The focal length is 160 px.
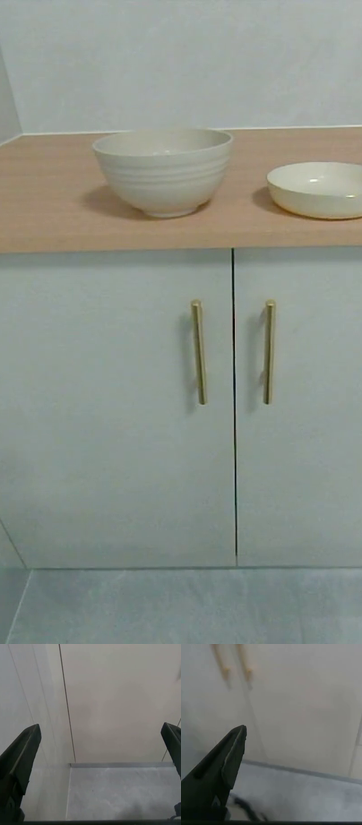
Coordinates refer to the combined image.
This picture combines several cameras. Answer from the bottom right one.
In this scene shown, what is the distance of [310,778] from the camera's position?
77.4 centimetres

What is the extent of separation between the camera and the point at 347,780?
28.26 inches

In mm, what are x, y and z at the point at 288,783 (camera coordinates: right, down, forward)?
(85, 235, 783)

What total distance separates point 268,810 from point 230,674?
1.855ft

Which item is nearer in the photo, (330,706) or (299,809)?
(330,706)

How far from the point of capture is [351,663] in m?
0.365

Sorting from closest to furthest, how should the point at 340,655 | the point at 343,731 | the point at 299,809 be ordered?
the point at 340,655
the point at 343,731
the point at 299,809

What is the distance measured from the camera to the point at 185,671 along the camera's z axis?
0.581 metres

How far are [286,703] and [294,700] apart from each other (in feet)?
0.098

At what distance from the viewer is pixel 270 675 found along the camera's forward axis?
1.552 ft

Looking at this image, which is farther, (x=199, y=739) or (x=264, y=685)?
(x=199, y=739)

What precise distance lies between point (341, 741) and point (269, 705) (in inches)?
10.74

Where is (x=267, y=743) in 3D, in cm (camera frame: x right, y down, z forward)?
(-1.3, 3.8, 68.3)

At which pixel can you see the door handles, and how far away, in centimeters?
(245, 666), 48.6 centimeters

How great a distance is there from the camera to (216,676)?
54.9 centimetres

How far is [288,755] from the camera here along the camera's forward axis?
68.8 cm

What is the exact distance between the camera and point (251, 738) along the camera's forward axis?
69.8 cm

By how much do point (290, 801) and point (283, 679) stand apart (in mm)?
528
